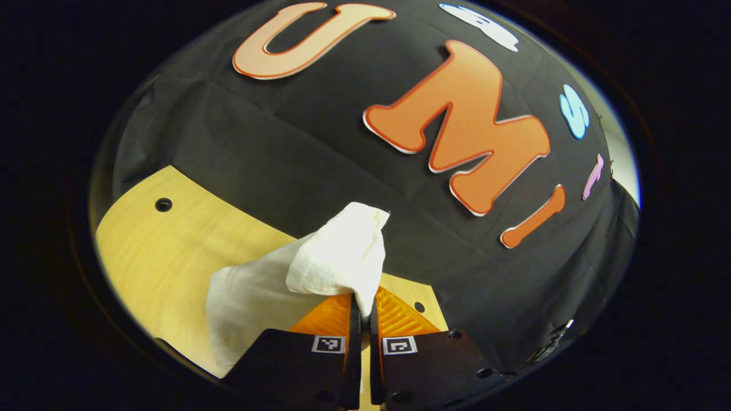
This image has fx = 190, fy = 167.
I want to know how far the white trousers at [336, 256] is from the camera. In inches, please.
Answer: approx. 5.5 in
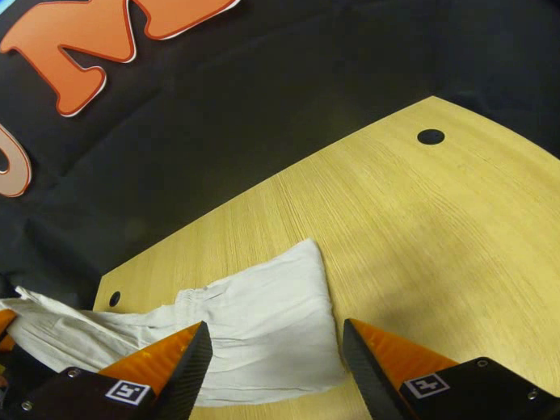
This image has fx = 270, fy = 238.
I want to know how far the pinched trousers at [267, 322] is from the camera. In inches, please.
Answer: approx. 11.6 in
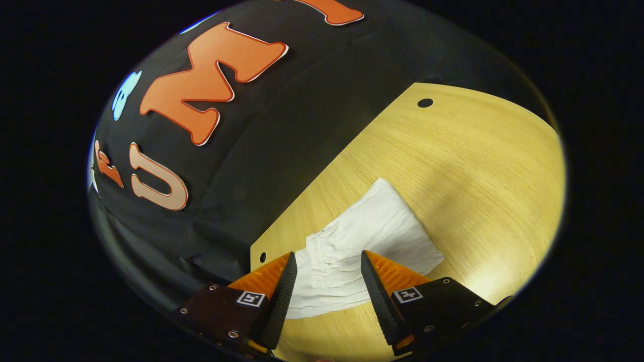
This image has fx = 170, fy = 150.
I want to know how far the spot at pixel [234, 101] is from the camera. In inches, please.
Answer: approx. 11.6 in
